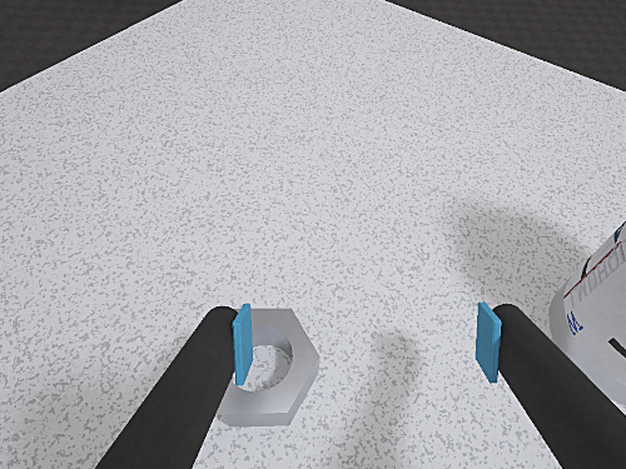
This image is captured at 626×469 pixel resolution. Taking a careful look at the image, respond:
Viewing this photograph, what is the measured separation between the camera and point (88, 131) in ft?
0.853

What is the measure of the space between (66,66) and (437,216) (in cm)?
25.9

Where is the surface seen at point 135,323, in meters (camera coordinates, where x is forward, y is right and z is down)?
(0.194, -0.075, 0.037)

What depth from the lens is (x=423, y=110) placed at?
0.277m

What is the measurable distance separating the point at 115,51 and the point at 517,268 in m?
0.293

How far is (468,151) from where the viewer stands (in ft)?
0.840

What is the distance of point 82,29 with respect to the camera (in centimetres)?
172.6

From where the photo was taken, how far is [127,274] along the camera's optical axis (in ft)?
0.680

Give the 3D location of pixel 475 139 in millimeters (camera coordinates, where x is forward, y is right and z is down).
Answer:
(262, 101, -59)

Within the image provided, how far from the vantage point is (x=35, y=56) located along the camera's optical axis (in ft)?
5.303

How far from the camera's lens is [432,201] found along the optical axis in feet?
0.766

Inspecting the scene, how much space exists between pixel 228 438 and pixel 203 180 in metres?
0.130

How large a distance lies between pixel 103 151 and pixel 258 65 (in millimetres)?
117

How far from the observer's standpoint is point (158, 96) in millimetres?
279
